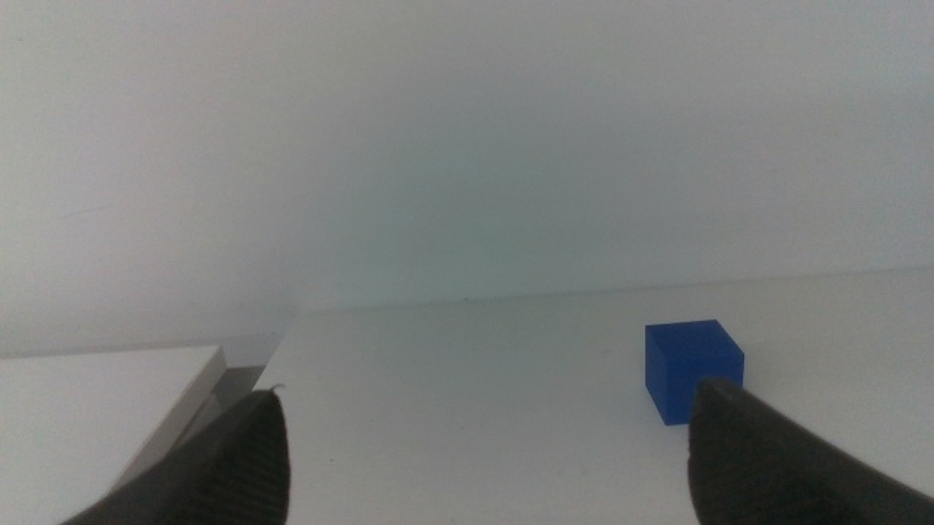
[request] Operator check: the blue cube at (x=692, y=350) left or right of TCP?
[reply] Right
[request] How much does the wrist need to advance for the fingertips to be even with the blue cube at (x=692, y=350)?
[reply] 28.5 centimetres
